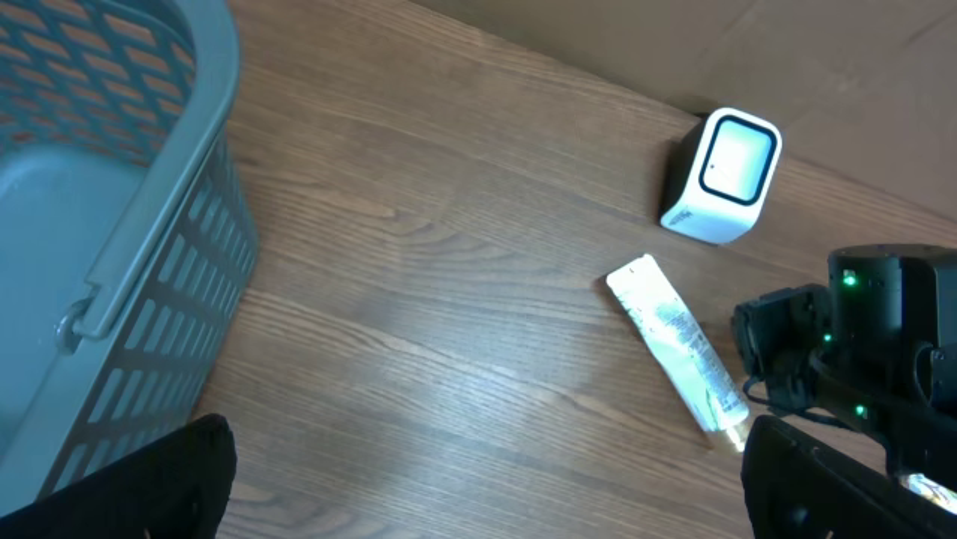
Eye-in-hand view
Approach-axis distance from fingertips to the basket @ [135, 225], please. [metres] roughly 0.113 m
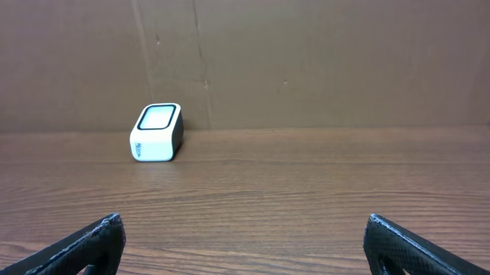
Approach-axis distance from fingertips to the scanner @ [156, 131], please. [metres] roughly 0.388 m
